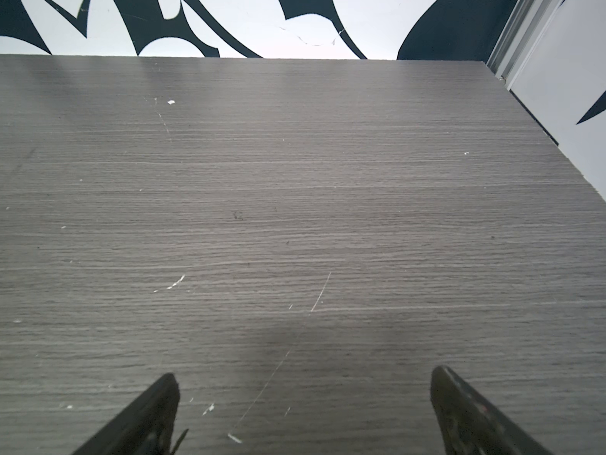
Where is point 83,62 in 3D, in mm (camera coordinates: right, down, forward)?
(-294, -208, 360)

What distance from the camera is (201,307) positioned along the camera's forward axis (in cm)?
15.7

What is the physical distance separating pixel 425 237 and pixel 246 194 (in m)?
0.14

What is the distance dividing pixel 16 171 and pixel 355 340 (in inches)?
12.07

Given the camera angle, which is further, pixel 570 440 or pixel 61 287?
pixel 61 287

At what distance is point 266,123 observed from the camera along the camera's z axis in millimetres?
267

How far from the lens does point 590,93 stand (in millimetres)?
263

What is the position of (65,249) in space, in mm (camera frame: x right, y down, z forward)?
(-162, 14, 184)

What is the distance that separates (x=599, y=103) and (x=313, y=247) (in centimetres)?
33.9

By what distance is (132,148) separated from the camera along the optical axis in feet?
0.81

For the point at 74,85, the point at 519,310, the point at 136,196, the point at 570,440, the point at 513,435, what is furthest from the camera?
the point at 74,85

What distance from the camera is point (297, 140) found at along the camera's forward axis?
25.2cm

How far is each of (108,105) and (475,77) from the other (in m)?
0.45

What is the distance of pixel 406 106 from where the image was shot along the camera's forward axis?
0.29 m

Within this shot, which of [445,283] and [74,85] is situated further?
[74,85]

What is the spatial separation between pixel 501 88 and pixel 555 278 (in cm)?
25.9

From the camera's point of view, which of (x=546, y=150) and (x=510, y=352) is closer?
(x=510, y=352)

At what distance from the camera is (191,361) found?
14.1cm

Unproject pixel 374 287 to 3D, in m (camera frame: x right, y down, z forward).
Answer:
(0.046, 0.035, 0.163)

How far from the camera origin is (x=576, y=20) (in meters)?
0.28

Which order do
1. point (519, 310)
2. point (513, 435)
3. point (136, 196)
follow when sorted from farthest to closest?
1. point (136, 196)
2. point (519, 310)
3. point (513, 435)

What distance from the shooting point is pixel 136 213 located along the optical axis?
20.0cm

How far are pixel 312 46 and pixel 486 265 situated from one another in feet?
1.15
